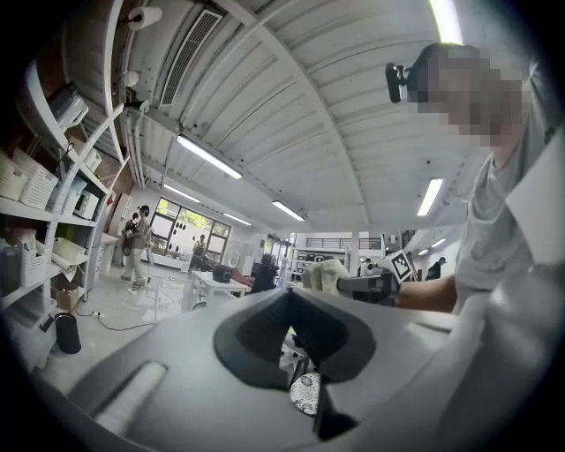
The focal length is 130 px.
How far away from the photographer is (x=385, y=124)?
115.3 centimetres

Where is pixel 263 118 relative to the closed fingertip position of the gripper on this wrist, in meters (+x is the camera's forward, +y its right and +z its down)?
(1.375, -0.303, -1.467)

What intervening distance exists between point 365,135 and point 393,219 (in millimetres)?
2985

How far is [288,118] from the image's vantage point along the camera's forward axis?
4.738 feet

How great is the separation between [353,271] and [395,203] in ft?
7.40

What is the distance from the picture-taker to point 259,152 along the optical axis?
2.10m

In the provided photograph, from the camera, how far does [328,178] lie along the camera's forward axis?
2.43m

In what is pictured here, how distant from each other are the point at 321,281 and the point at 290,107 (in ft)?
6.02

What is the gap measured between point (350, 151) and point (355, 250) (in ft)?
10.21

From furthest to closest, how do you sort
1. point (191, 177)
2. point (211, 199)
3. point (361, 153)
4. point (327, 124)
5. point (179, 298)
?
point (211, 199)
point (191, 177)
point (179, 298)
point (361, 153)
point (327, 124)

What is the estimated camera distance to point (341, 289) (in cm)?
26.6

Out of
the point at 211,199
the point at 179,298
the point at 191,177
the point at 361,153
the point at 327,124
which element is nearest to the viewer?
the point at 327,124

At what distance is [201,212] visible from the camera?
4.58m

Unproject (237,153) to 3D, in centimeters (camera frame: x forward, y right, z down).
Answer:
(217.5, -86.8, -130.4)

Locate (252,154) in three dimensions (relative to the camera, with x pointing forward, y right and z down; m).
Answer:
(2.180, -0.600, -1.248)

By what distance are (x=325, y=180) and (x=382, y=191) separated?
48.50 inches

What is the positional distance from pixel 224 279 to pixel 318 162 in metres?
2.33

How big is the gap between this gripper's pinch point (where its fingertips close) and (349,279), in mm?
213

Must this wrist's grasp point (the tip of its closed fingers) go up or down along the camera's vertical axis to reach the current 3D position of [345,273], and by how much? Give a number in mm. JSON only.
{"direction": "down", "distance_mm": 59}

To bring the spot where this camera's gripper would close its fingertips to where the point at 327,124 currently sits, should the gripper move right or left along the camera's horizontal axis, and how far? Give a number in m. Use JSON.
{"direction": "right", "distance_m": 0.448}

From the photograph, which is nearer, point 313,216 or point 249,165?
point 249,165

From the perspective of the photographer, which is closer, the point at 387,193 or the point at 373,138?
the point at 373,138

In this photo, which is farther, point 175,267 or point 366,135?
point 175,267

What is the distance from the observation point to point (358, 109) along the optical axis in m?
1.10

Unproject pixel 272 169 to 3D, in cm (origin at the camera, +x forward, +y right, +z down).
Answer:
(247.2, -26.0, -108.7)

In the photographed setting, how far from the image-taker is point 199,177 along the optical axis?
3.12m

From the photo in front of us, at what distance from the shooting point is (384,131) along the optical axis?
124.3 cm
